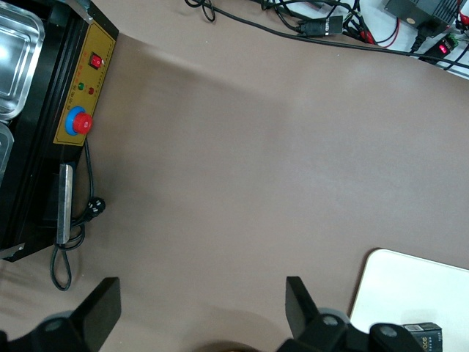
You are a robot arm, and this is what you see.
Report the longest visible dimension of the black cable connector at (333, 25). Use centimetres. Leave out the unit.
8.6

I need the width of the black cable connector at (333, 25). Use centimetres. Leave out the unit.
3.3

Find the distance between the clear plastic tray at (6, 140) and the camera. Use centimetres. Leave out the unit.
40.4

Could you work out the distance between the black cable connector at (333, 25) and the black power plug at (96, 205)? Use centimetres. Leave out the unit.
58.5

